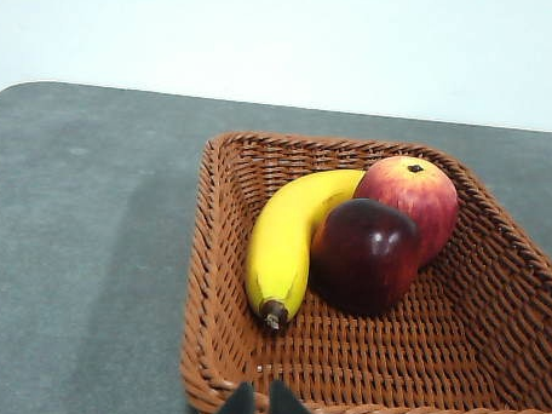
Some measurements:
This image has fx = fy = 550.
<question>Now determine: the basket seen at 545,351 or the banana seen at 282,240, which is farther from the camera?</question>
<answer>It's the banana.</answer>
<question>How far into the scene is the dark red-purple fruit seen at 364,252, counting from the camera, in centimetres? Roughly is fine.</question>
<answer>Close to 30 centimetres.</answer>
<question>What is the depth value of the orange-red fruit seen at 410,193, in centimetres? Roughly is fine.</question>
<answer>I'd estimate 34 centimetres.</answer>
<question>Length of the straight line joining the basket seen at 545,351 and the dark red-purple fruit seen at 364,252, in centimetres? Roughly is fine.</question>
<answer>It's about 10 centimetres.</answer>
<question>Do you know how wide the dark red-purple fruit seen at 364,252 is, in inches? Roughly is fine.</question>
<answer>My estimate is 2 inches.</answer>
